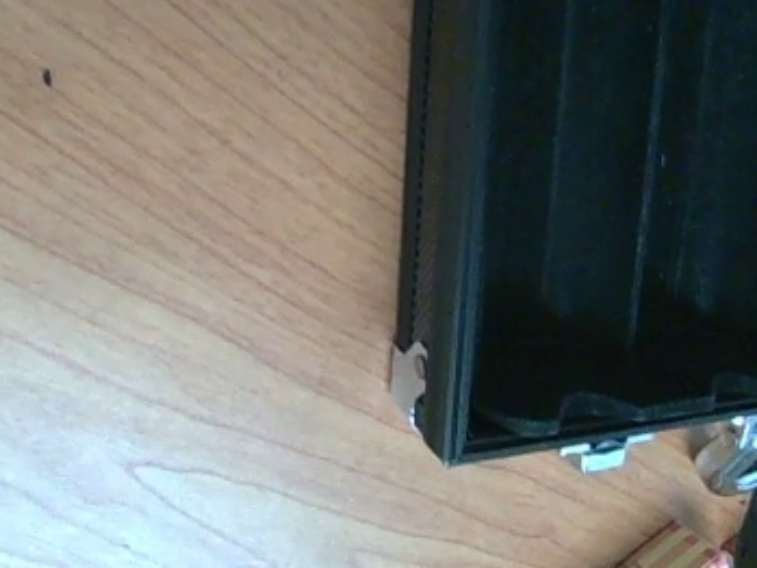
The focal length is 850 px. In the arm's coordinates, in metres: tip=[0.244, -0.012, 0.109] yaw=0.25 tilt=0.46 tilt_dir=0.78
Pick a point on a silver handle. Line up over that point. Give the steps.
Silver handle: pixel (751, 458)
Where the gripper would land: (174, 302)
Gap right in the image ≈ 0.153 m
Gap up in the image ≈ -0.058 m
Image right, in the arm's axes = (cos(yaw), sin(yaw)) = (cos(0.25), sin(0.25)) = (0.969, 0.247)
Image up, in the arm's axes = (-sin(yaw), cos(yaw)) = (-0.247, 0.969)
Move = gap right × image right + gap up × image up = 0.153 × (0.969, 0.247) + (-0.058) × (-0.247, 0.969) = (0.163, -0.018) m
New position = tip + move = (0.244, -0.012) + (0.163, -0.018) = (0.407, -0.030) m
Distance to move = √(0.163² + (-0.018)²) = 0.164 m
Already lined up (within 0.02 m)? 0.164 ≥ 0.02, so no
